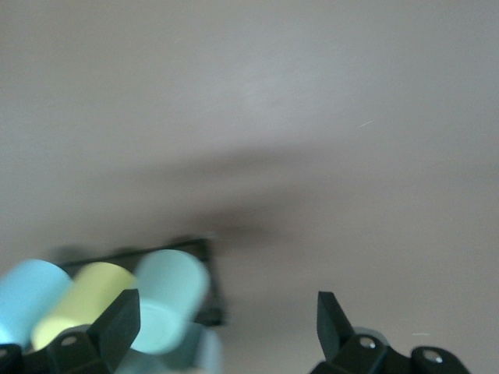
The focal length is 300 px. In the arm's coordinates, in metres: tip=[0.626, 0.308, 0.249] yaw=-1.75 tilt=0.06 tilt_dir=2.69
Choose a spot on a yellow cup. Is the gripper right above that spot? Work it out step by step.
Yellow cup: pixel (99, 282)
Where the gripper would land: (244, 200)
Offset right in the image ≈ -0.151 m
Offset up in the image ≈ -0.065 m
Image right, in the arm's axes = (cos(yaw), sin(yaw)) = (cos(-1.75), sin(-1.75)) = (-0.178, -0.984)
Image up, in the arm's axes = (-sin(yaw), cos(yaw)) = (0.984, -0.178)
Move = offset right · image right + offset up · image up = -0.151 · (-0.178, -0.984) + (-0.065) · (0.984, -0.178) = (-0.037, 0.160) m
New position = tip + move = (0.626, 0.308) + (-0.037, 0.160) = (0.589, 0.468) m
Distance to move = √((-0.037)² + 0.160²) = 0.164 m
Lined up (within 0.02 m)? 0.164 ≥ 0.02, so no
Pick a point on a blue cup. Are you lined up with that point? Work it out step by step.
Blue cup: pixel (37, 284)
Where the gripper would land: (244, 200)
Offset right in the image ≈ -0.215 m
Offset up in the image ≈ -0.064 m
Image right, in the arm's axes = (cos(yaw), sin(yaw)) = (cos(-1.75), sin(-1.75)) = (-0.178, -0.984)
Image up, in the arm's axes = (-sin(yaw), cos(yaw)) = (0.984, -0.178)
Move = offset right · image right + offset up · image up = -0.215 · (-0.178, -0.984) + (-0.064) · (0.984, -0.178) = (-0.025, 0.223) m
New position = tip + move = (0.626, 0.308) + (-0.025, 0.223) = (0.601, 0.531) m
Distance to move = √((-0.025)² + 0.223²) = 0.224 m
Lined up (within 0.02 m)? 0.224 ≥ 0.02, so no
